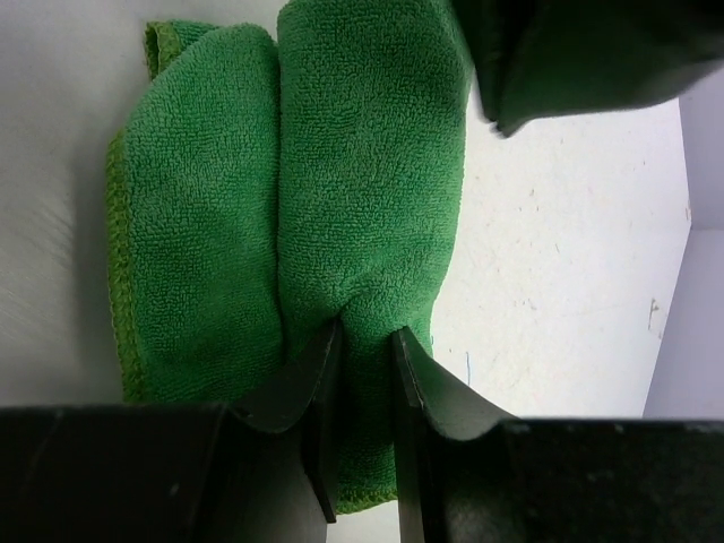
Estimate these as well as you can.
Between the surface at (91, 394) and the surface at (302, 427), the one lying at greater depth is the surface at (91, 394).
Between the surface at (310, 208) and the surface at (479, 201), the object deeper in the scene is the surface at (479, 201).
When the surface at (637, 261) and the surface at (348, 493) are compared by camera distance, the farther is the surface at (637, 261).
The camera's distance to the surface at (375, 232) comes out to 13 cm.
